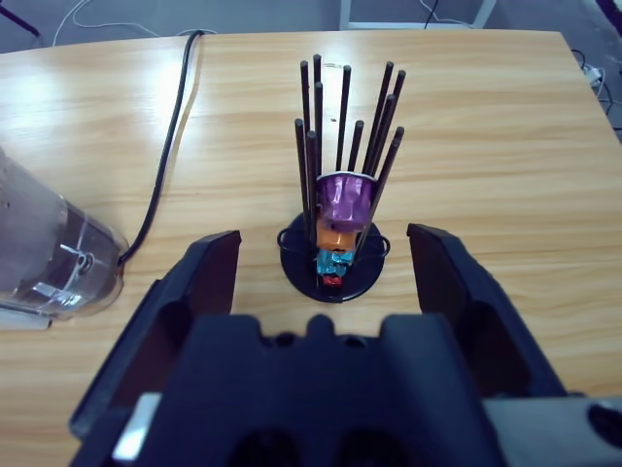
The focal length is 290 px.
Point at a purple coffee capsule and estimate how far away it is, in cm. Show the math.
Location: (344, 192)
Opposite edges: (338, 230), (347, 172)
Apparent size = sqrt((347 - 338)**2 + (230 - 172)**2) = 59 px
Actual size ~ 3.1 cm
Depth = focal length * actual size / apparent size = 290 * 3.1 / 59 = 15.2 cm
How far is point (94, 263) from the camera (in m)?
0.259
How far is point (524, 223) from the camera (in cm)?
33.0
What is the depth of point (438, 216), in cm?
33.3
